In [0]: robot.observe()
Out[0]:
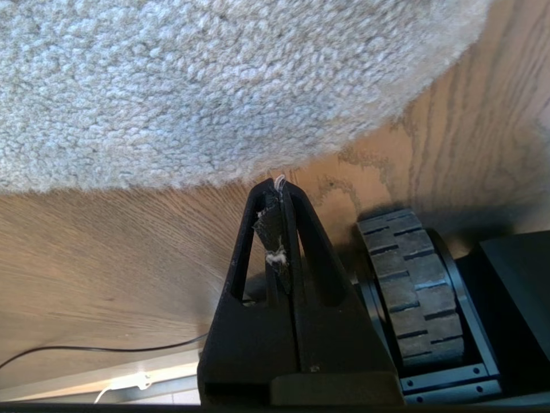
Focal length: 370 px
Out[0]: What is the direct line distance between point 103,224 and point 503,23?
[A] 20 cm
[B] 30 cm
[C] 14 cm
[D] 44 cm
B

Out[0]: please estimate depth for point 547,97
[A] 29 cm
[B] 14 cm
A

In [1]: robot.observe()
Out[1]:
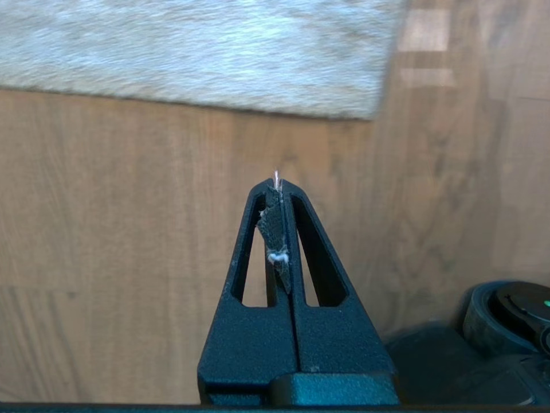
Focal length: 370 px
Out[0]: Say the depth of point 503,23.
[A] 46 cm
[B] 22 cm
B

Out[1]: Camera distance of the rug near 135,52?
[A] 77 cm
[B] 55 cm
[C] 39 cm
C

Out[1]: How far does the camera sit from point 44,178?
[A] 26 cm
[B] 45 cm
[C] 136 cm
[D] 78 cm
B

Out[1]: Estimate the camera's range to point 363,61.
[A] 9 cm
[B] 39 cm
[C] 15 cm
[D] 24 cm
B

